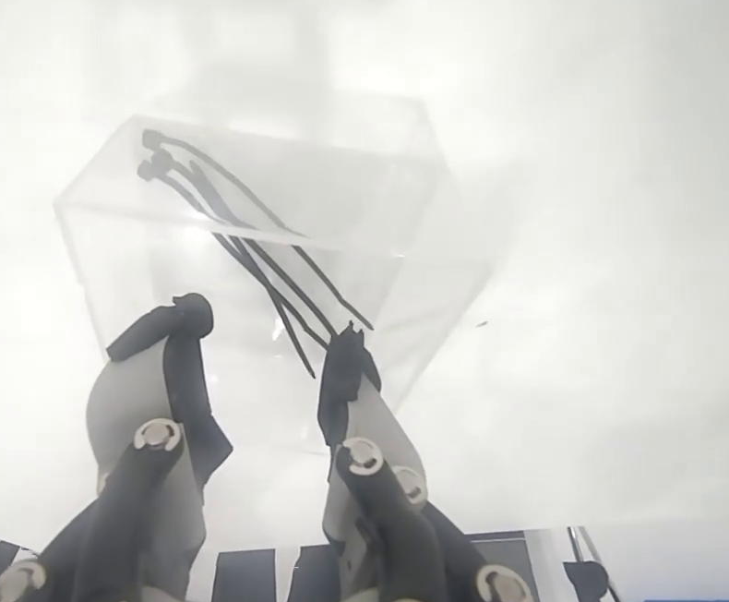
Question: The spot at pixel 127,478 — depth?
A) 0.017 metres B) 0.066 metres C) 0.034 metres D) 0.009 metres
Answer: B

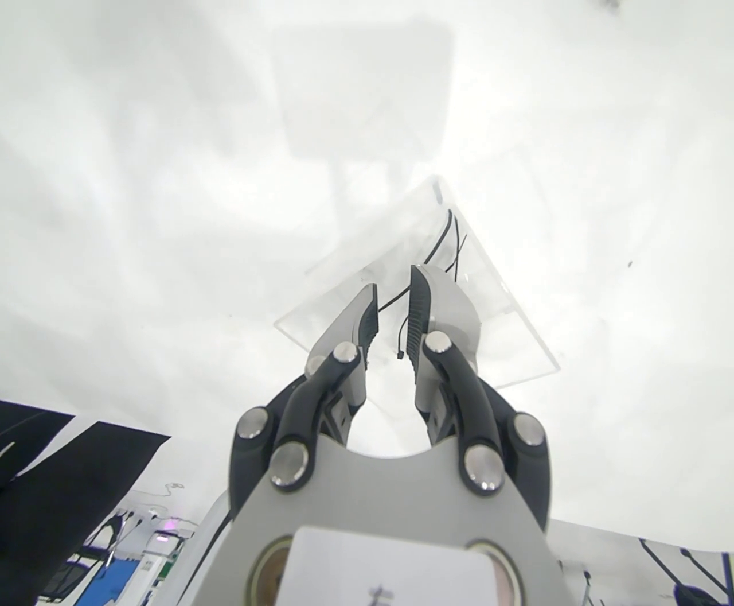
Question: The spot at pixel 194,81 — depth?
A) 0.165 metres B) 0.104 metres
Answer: B

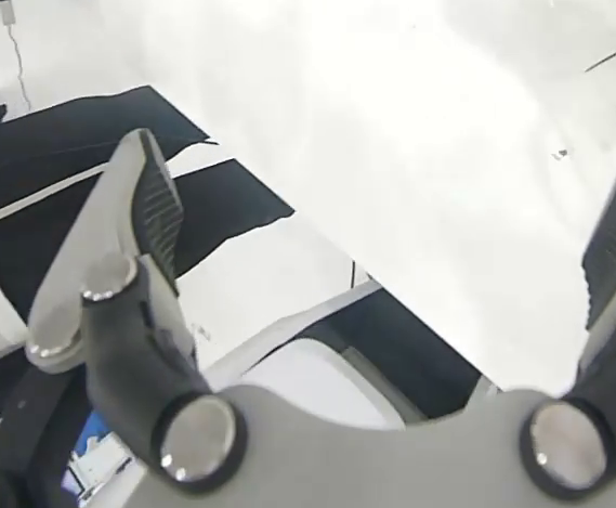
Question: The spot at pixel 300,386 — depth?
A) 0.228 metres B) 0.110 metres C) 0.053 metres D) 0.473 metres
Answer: D

